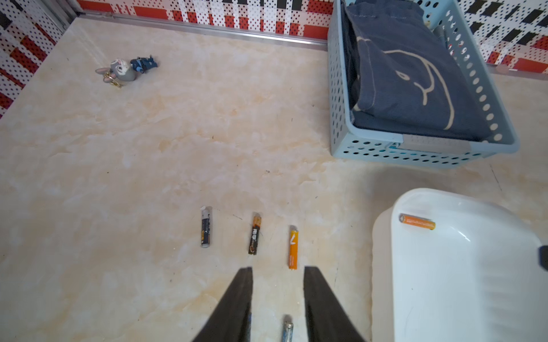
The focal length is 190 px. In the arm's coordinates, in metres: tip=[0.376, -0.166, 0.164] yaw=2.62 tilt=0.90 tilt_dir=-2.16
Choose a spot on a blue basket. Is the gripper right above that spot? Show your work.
Blue basket: at (442, 148)
Going straight down, the gripper lands at: (266, 269)
Error right in the image ≈ 0.198 m
Error up in the image ≈ 0.117 m
Image right, in the arm's axes = (cos(yaw), sin(yaw)) = (cos(2.62), sin(2.62)) = (-0.867, 0.498)
Image up, in the arm's axes = (-sin(yaw), cos(yaw)) = (-0.498, -0.867)
Move = error right × image right + error up × image up = 0.198 × (-0.867, 0.498) + 0.117 × (-0.498, -0.867) = (-0.230, -0.003) m
Target = tip + move = (0.376, -0.166) + (-0.230, -0.003) = (0.146, -0.169) m
Distance to move = √((-0.230)² + (-0.003)²) = 0.230 m
Lined up (within 0.02 m)? 0.230 ≥ 0.02, so no
